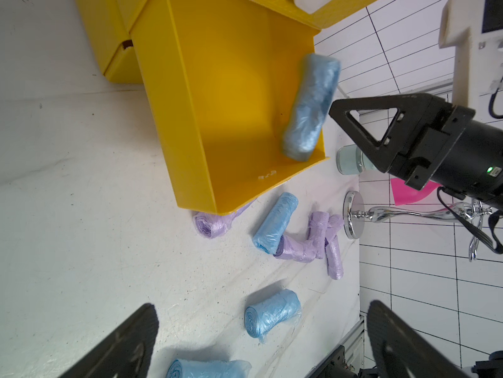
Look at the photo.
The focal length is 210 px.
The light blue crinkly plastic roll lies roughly 207 millimeters from the fingertips.
